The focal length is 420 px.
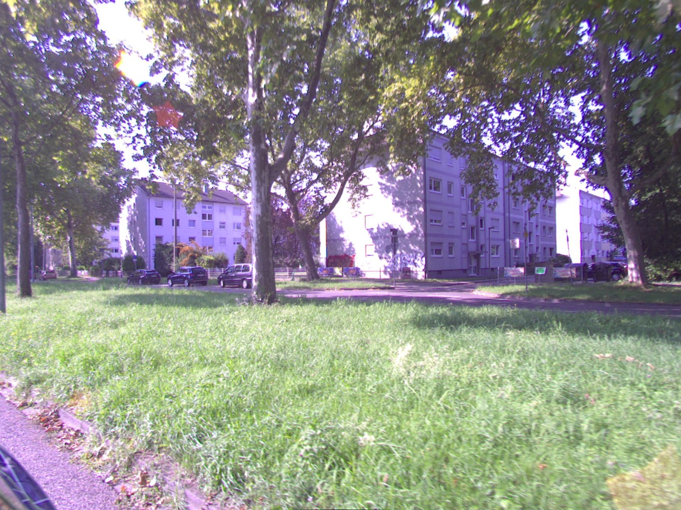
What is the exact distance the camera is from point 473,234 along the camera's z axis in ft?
141

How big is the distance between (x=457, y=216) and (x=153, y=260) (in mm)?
37692

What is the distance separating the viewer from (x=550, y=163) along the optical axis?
2549 cm

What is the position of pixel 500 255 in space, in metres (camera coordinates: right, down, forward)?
(17.47, 0.06, 46.24)

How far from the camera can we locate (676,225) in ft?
84.3

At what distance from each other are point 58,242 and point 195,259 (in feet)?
110

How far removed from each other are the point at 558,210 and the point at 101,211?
69540 mm

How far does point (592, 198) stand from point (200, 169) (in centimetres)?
7045

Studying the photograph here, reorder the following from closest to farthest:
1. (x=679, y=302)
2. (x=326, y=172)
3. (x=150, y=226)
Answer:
(x=679, y=302), (x=326, y=172), (x=150, y=226)

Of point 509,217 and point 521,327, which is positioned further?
point 509,217

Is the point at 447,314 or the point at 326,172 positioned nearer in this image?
the point at 447,314

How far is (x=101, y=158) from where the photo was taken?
19.9 m

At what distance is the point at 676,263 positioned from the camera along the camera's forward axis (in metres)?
22.1

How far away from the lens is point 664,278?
895 inches

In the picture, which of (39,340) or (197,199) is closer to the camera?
(39,340)

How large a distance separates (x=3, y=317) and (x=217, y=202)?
67502 mm

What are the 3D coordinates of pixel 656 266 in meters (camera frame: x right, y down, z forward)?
(16.97, 0.59, 22.69)

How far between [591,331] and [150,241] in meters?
69.1

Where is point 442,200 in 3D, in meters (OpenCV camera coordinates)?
(9.18, -4.72, 37.94)

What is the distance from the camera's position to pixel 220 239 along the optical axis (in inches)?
2982

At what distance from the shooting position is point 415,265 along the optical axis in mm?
36077

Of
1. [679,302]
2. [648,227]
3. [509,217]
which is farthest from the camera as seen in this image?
[509,217]

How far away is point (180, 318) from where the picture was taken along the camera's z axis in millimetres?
9345
